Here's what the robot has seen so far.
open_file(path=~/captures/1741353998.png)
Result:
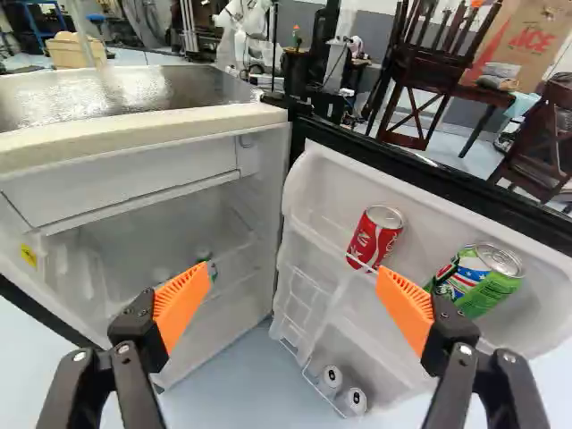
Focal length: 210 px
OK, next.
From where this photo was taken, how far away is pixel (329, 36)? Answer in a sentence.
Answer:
It's 199 cm away.
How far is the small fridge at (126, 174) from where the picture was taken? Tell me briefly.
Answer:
Around 33 cm.
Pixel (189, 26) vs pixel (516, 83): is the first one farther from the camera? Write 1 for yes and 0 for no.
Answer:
1
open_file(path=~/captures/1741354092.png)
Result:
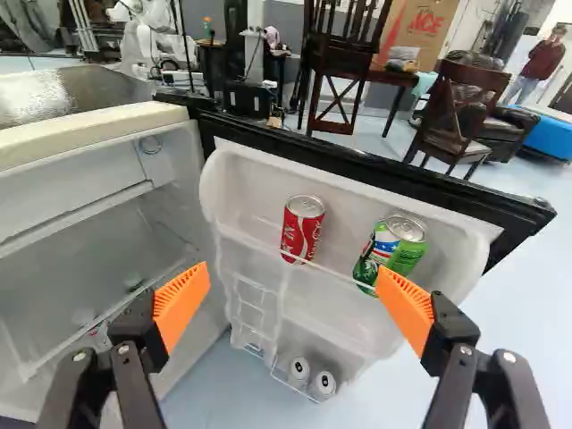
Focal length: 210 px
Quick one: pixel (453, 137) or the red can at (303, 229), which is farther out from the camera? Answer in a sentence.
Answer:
Pixel (453, 137) sits farther back.
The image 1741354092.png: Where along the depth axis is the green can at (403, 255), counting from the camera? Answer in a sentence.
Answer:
The camera is 25 cm from the green can at (403, 255).
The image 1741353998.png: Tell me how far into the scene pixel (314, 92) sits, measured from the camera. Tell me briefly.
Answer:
Roughly 147 cm.
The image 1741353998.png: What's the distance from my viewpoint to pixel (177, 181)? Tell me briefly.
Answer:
Roughly 39 cm from the viewpoint.
